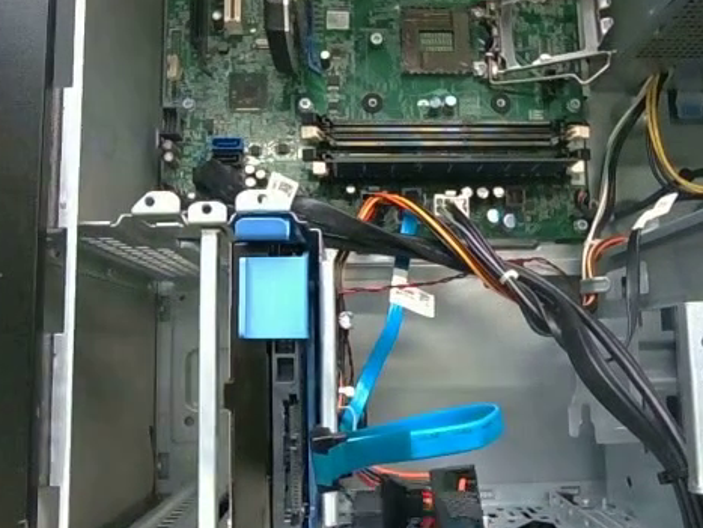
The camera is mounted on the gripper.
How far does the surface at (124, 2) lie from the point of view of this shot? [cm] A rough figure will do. Approx. 28 cm
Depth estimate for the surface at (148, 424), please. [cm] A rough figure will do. Approx. 32 cm
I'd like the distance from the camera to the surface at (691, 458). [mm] Approx. 182 mm
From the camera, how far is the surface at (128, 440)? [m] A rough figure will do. Approx. 0.28 m
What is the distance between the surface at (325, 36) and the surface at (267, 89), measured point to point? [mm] Approx. 47 mm
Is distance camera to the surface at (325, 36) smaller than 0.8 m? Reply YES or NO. YES
